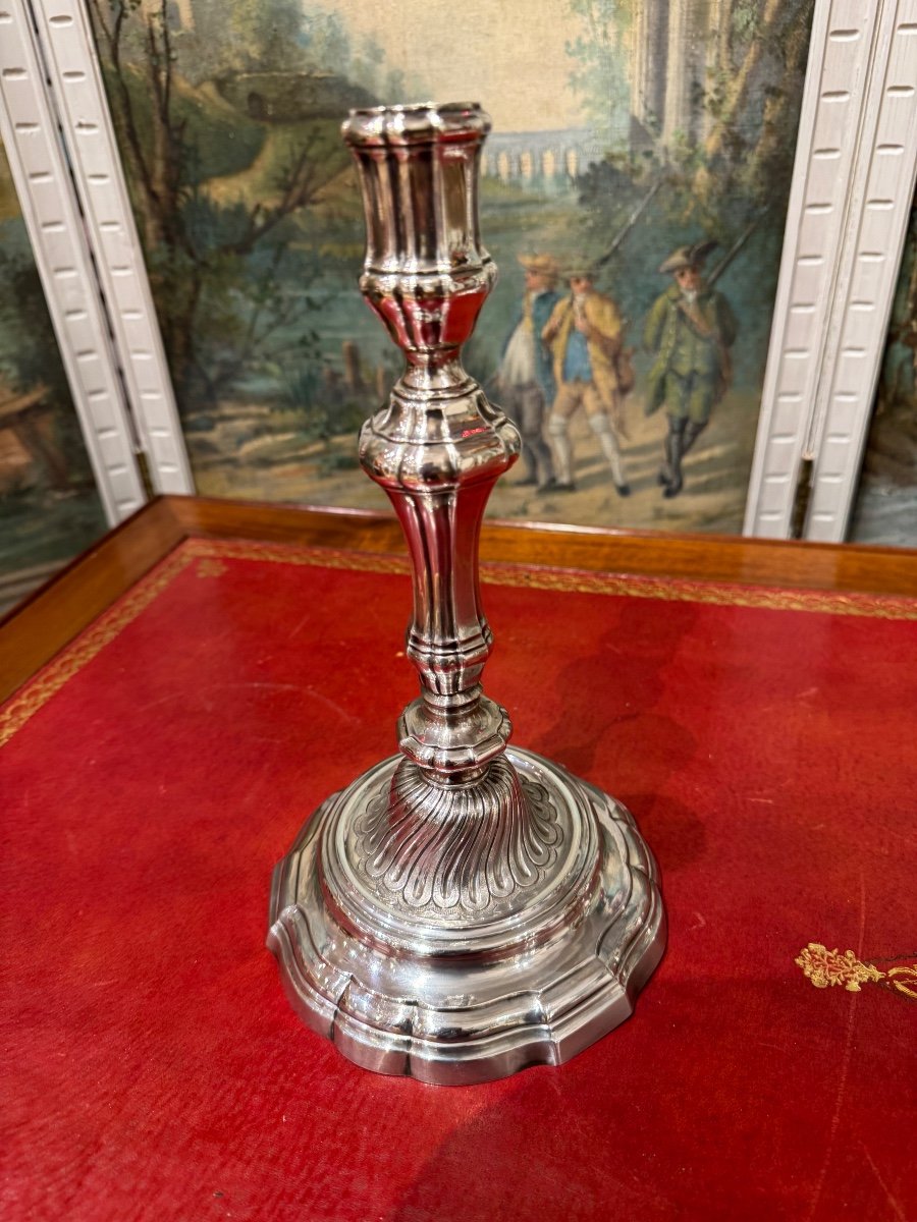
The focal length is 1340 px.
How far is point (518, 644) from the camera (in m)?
0.57
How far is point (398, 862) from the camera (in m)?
0.43
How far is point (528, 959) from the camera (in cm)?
41.9
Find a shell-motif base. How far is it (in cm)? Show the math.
Position in the image: (466, 931)
Opposite edges: (268, 939), (660, 909)
Size in the image = √((660 − 268)² + (939 − 909)²) = 393 px
True size ≈ 12.5 cm
Distance = focal length × true size / size in the image = 1340 × 12.5 / 393 = 42.6 cm
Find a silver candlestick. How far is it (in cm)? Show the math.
Position in the image: (459, 815)
Opposite edges: (415, 111), (473, 1079)
Size in the image = √((473 − 415)² + (1079 − 111)²) = 970 px
True size ≈ 30.3 cm
Distance = focal length × true size / size in the image = 1340 × 30.3 / 970 = 41.9 cm
